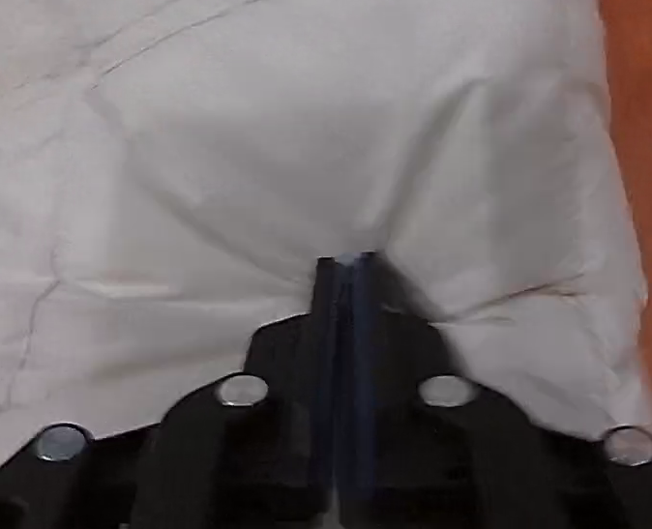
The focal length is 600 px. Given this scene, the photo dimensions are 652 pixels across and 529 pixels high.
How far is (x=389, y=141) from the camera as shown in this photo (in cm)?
12.2

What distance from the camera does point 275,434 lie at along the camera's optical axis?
0.082 metres

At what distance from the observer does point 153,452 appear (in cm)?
7.5

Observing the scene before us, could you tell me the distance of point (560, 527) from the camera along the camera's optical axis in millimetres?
61

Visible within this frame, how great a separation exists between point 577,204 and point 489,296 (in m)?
0.026

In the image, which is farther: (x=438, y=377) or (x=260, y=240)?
(x=260, y=240)

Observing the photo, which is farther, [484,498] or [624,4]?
[624,4]

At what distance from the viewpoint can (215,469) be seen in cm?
7.2

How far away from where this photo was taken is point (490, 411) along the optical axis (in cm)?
8.0

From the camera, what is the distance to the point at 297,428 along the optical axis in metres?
0.082

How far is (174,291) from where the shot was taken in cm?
13.6

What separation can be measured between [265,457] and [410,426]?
2.1cm

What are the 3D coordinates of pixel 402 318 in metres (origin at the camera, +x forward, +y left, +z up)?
(0.102, -0.013, -0.009)

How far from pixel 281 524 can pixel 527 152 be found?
0.084m

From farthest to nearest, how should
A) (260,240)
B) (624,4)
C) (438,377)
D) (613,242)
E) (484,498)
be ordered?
(624,4)
(260,240)
(613,242)
(438,377)
(484,498)

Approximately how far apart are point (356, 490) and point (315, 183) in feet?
0.230

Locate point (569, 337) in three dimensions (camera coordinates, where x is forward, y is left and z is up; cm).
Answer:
(10.8, -4.6, -1.6)

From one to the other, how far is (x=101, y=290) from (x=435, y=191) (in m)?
0.082

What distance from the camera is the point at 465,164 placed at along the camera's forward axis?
11.8 cm

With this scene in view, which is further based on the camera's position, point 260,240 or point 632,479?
point 260,240

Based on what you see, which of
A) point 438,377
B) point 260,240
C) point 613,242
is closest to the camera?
point 438,377

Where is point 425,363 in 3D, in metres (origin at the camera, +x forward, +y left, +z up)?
(0.094, -0.015, -0.016)

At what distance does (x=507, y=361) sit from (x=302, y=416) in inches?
1.71
